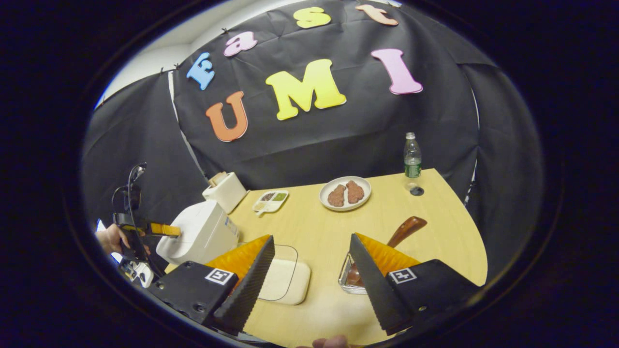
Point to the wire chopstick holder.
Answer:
(349, 280)

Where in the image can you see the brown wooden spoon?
(405, 229)

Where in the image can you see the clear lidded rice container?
(285, 280)

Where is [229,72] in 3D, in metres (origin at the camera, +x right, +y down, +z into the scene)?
(-0.457, -0.677, 0.600)

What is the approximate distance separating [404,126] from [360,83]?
302 mm

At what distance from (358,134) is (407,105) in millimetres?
296

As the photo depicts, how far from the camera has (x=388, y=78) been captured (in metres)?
0.503

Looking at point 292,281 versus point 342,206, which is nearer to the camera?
point 292,281

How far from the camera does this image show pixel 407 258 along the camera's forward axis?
8.3 cm

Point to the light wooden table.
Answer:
(435, 232)

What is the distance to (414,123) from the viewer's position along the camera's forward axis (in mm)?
570

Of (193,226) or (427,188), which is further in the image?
(427,188)

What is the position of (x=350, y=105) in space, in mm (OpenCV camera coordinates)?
(180, -364, 618)

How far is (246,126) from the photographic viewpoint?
2.486 feet

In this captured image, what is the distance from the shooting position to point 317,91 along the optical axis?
0.625 meters

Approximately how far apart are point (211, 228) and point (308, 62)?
2.843ft

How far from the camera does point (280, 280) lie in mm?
289

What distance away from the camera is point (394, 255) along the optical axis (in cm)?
9.2

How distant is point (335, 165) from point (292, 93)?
45.6cm

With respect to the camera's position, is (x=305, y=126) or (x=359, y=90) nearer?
(x=359, y=90)

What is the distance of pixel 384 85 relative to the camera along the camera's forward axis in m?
0.528
